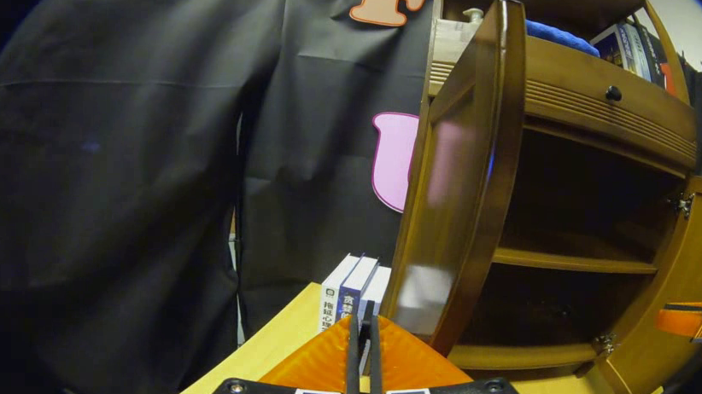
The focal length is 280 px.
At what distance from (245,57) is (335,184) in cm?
42.7

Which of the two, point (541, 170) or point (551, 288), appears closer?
point (541, 170)

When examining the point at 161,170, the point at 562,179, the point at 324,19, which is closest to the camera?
the point at 161,170

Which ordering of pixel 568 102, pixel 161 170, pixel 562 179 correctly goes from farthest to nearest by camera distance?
pixel 562 179 > pixel 161 170 > pixel 568 102

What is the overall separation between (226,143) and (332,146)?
10.66 inches

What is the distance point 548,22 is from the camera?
0.494 meters

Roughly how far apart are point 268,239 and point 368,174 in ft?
1.079

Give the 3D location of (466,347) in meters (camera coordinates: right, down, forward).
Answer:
(0.238, 0.365, 0.459)

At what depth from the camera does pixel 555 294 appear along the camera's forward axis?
0.632m

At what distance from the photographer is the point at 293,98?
625mm

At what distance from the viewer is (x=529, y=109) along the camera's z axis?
0.266 metres

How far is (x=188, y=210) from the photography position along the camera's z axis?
48.1cm

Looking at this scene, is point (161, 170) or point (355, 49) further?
point (355, 49)

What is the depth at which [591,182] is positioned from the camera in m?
0.501

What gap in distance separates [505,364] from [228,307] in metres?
0.724

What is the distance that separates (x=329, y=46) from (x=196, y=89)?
1.277 feet

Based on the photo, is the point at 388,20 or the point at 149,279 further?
the point at 388,20

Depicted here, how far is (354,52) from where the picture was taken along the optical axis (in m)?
0.634

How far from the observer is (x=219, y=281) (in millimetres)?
636

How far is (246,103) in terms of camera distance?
540mm

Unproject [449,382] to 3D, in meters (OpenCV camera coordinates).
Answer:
(0.034, 0.076, 0.072)

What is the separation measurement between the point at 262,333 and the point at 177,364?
33.8 centimetres

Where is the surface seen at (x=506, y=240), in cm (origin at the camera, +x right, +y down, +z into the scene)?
(27.6, 9.2, 42.8)
